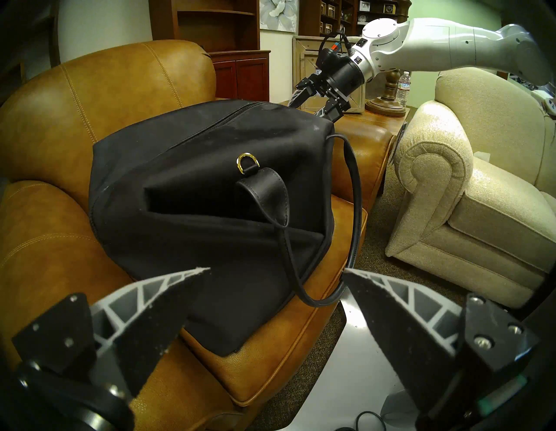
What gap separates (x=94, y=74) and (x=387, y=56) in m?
0.735

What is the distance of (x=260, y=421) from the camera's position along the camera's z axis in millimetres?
512

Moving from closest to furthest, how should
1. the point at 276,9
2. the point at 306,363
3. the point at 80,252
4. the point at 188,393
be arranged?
the point at 188,393
the point at 80,252
the point at 306,363
the point at 276,9

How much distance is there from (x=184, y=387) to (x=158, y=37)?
1916 millimetres

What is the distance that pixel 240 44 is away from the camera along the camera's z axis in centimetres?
180.8

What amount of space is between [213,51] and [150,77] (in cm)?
148.3

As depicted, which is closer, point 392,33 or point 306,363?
point 392,33

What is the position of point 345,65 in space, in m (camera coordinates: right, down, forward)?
(0.138, -0.299, 0.390)

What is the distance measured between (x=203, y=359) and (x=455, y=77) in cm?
150.3

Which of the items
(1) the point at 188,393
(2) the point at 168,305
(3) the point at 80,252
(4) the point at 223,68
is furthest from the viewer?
(4) the point at 223,68

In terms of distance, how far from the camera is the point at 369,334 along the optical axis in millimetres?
704

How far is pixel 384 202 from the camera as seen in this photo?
1.355 metres

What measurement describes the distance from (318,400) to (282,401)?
0.355ft

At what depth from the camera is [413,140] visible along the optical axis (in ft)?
2.171

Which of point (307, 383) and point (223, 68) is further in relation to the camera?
point (223, 68)

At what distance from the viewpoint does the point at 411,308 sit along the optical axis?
6.6cm

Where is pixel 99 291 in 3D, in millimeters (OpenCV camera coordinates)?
(-226, 98, 233)

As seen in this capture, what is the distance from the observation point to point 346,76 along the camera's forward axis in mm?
396

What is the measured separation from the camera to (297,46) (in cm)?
93.0

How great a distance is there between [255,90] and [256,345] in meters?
2.016

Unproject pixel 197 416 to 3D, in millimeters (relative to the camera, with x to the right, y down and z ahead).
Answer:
(-78, 197, 168)

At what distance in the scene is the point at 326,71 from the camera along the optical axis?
0.400 metres

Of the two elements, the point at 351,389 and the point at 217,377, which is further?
the point at 351,389
